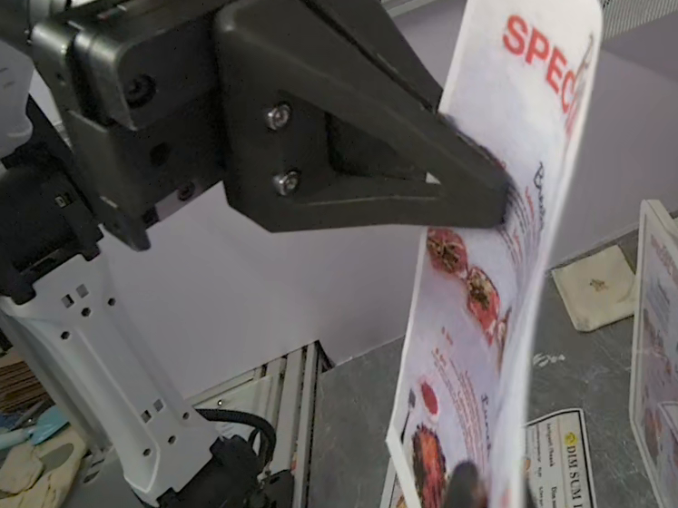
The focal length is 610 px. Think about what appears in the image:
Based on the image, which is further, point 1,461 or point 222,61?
point 1,461

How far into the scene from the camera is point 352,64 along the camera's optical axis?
0.14m

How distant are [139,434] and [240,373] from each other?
1.362 ft

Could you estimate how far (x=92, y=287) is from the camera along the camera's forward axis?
48.9 cm

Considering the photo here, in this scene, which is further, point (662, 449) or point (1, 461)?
point (1, 461)

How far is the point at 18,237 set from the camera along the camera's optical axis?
1.444ft

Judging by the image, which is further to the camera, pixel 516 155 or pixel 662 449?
pixel 662 449

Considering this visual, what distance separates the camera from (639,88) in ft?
2.42

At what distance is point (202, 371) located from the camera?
3.093 ft

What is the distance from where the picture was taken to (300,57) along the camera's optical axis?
0.460ft

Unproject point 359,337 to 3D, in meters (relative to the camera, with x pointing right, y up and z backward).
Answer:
(0.039, -0.108, -0.921)

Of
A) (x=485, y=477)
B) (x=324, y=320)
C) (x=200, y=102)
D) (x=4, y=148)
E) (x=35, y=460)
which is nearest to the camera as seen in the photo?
(x=485, y=477)

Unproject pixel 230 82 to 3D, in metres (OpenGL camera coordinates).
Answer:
(-0.025, 0.039, -0.151)

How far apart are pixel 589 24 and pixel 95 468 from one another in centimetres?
94.1

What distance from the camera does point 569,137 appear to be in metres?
0.11

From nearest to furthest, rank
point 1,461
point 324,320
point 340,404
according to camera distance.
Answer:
point 340,404 < point 324,320 < point 1,461

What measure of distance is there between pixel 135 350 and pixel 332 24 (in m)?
0.41

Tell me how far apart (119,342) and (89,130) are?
0.38 m

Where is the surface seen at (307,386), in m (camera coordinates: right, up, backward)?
(-0.030, -0.153, -0.844)

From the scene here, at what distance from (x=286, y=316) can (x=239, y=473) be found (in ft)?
1.10

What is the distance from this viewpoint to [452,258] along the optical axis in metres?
0.17

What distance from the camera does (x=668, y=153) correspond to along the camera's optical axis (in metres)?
0.77

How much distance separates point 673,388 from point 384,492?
338 mm
